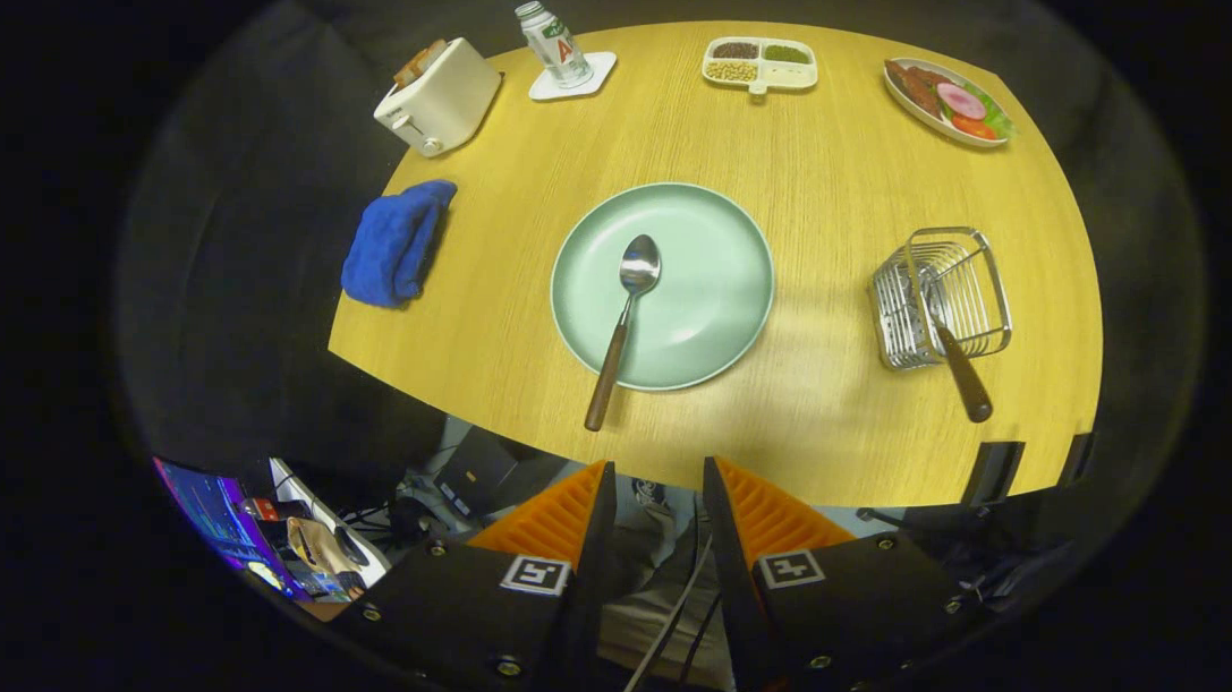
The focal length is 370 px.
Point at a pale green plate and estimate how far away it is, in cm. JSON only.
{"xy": [708, 289], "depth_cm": 33.5}
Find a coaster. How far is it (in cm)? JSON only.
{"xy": [602, 68], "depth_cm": 47.0}
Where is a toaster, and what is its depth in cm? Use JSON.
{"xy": [439, 96], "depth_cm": 39.5}
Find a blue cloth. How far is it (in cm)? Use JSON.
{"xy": [397, 244], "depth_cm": 39.2}
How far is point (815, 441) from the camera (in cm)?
27.8
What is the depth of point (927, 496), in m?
0.23
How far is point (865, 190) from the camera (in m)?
0.32
